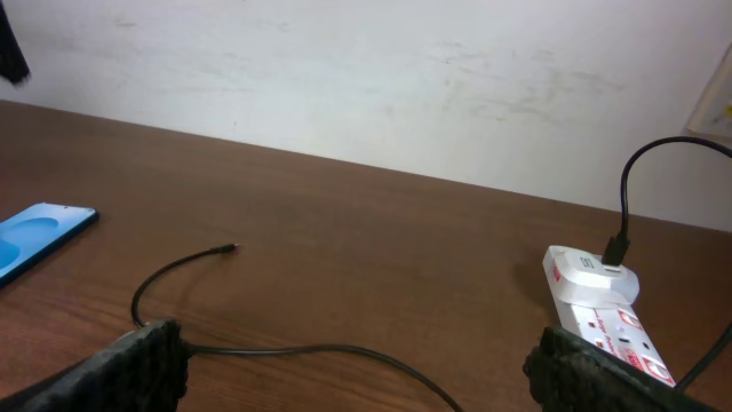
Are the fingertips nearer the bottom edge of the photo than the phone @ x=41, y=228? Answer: yes
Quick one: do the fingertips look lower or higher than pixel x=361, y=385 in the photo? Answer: higher
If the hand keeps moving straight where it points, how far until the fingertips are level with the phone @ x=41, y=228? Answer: 26.1 centimetres
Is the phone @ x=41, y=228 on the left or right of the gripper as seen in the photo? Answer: left
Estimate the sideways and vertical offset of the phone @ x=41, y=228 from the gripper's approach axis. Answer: 33.4 centimetres to the left, 10.9 centimetres down
